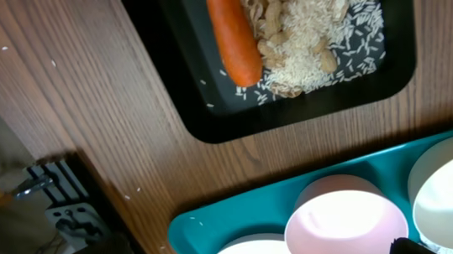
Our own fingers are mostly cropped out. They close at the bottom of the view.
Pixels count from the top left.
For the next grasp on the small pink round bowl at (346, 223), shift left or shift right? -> Right, as far as I can tell.
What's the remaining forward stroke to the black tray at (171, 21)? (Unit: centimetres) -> Roughly 18.2cm ahead of the tips.
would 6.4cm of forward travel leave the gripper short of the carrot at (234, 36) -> Yes
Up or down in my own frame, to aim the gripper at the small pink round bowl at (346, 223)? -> It's down.
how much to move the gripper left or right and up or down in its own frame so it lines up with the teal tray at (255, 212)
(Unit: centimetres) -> You'd move 0.6cm left and 13.7cm down.
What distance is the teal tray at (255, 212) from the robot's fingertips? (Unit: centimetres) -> Close to 23.5cm.
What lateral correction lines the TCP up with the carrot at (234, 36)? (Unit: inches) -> My estimate is 0.8in left.
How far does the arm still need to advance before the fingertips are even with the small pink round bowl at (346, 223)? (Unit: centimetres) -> Around 17.7cm to go.
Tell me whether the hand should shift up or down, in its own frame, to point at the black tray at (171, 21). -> It's up.
